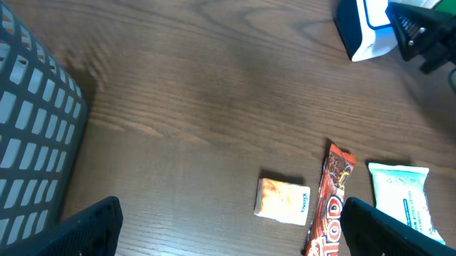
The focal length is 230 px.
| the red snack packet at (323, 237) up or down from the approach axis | down |
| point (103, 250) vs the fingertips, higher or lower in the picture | lower |
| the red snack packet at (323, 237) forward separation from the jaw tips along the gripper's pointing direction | 6.1 inches |
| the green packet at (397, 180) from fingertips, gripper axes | right by 10.3 inches / down by 6.2 inches / forward by 8.4 inches |
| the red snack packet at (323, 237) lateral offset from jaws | right by 5.3 inches |
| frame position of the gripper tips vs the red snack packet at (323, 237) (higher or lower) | higher |
